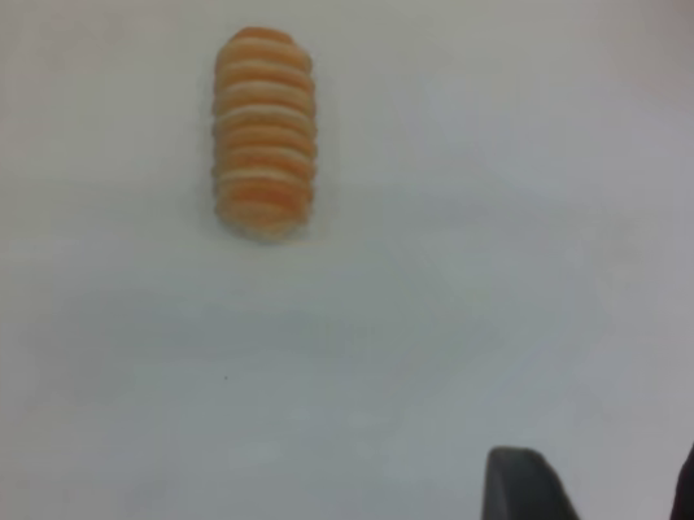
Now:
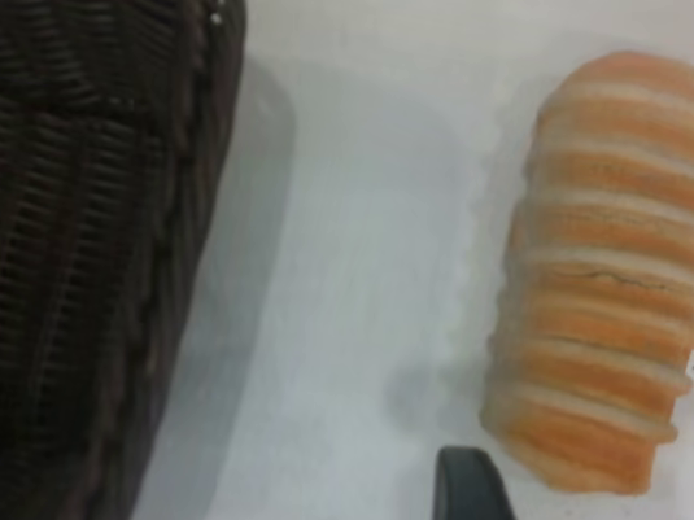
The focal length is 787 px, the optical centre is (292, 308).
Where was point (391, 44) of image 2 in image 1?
[134, 59]
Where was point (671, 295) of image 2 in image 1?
[293, 121]
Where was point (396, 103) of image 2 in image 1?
[143, 86]
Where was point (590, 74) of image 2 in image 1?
[234, 38]
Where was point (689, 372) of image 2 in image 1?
[330, 181]
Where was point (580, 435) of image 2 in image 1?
[261, 189]
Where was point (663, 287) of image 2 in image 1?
[288, 118]
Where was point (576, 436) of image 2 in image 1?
[260, 190]
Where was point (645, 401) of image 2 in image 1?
[291, 169]
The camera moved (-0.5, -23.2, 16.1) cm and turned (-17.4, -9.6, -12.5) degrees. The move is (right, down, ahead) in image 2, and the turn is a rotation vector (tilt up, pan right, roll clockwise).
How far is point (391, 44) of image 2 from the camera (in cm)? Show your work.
Match in image 1: (134, 59)
Lens distortion: small
Without the rotation = (134, 59) rotated by (17.4, 9.6, 12.5) degrees = (348, -254)
Shift in y = -254 − 44 = -298 px
Pixels from centre = -254 − 308 = -562 px
Depth = (focal length × move down − pixels from centre × move ahead) ÷ shift = (787 × (-23.2) − (-562) × 16.1) ÷ (-298) = (-18258.4 − (-9048.2)) ÷ (-298) = -9210.2 ÷ (-298) = 30.9 cm
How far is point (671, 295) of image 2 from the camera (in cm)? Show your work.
Match in image 1: (293, 121)
Lens distortion: small
Without the rotation = (293, 121) rotated by (17.4, 9.6, 12.5) degrees = (511, -145)
Shift in y = -145 − 295 = -440 px
Pixels from centre = -145 − 308 = -453 px
Depth = (focal length × move down − pixels from centre × move ahead) ÷ shift = (787 × (-23.2) − (-453) × 16.1) ÷ (-440) = (-18258.4 − (-7293.3)) ÷ (-440) = -10965.1 ÷ (-440) = 24.9 cm
